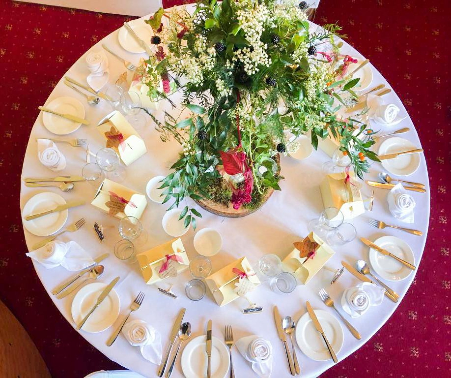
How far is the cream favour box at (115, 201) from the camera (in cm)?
181.6
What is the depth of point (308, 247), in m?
1.756
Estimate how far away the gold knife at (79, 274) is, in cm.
173.6
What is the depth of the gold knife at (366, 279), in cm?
180.6
